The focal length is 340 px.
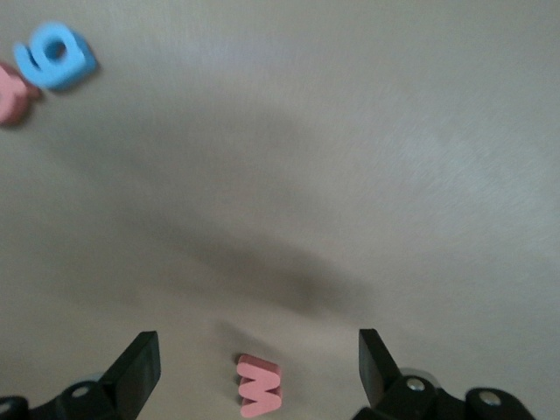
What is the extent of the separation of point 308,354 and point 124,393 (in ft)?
0.339

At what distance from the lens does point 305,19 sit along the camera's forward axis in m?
0.158

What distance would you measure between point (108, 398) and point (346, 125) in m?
0.146

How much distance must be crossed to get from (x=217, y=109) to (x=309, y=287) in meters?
0.104

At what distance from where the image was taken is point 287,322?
0.188 m

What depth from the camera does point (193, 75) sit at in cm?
16.6

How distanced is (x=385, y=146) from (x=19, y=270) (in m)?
0.215

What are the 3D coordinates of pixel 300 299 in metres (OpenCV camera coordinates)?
(0.010, 0.048, 0.184)

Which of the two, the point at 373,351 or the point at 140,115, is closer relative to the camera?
the point at 373,351

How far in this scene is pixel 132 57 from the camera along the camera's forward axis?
0.167 meters

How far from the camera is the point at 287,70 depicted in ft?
0.534

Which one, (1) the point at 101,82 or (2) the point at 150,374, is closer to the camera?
(2) the point at 150,374

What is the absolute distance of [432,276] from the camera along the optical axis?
0.579ft

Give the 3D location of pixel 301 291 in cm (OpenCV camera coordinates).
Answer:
(1.1, 4.4, 18.3)

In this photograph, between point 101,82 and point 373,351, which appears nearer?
point 373,351

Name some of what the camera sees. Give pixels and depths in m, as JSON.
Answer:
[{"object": "blue letter", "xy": [57, 54], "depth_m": 0.166}]

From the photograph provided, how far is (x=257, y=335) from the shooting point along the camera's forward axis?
190mm

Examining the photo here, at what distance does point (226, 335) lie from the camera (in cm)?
19.2
